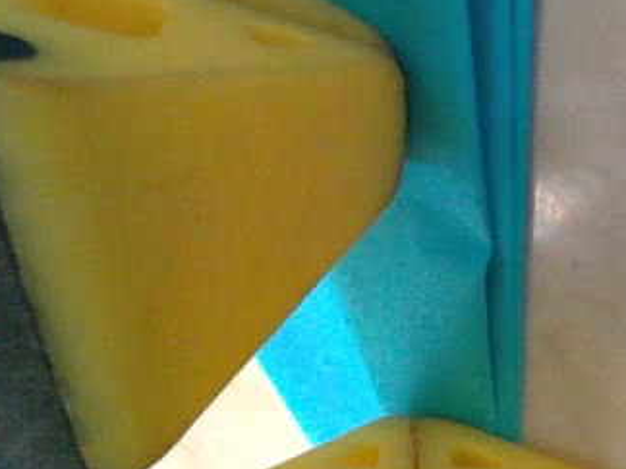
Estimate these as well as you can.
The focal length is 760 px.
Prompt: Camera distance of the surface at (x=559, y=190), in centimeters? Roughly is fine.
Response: That's 7 cm.

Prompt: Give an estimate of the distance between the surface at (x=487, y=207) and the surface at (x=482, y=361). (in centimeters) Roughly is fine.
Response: Somewhere around 2 cm.

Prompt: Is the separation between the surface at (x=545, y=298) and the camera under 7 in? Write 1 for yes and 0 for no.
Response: 1

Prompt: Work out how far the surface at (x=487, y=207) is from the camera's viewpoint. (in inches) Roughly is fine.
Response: About 3 in from the camera.

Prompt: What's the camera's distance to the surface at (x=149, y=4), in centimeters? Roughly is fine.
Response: Around 6 cm.

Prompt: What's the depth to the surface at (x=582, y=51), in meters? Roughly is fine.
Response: 0.06 m.

